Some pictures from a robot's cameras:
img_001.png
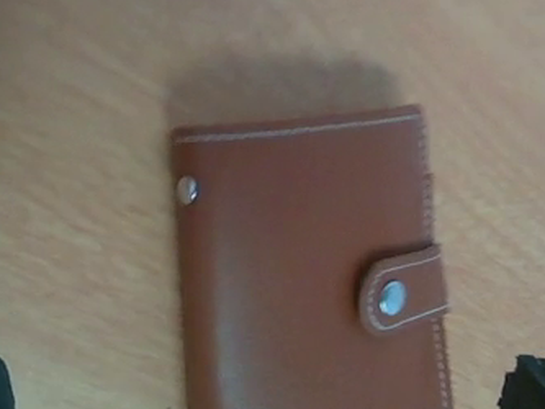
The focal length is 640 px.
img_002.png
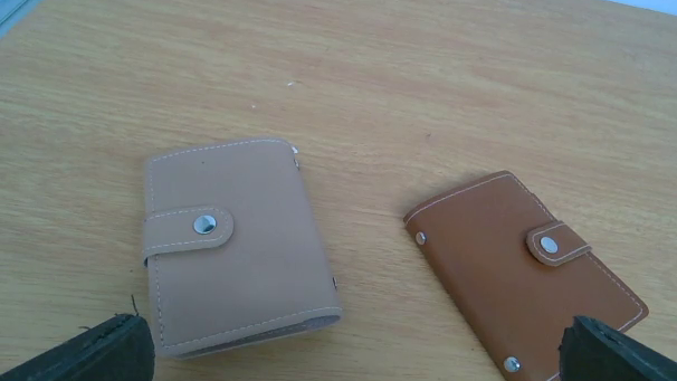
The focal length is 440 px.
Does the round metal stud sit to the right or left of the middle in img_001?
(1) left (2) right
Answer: 2
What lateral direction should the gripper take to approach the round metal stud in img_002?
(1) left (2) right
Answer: 1
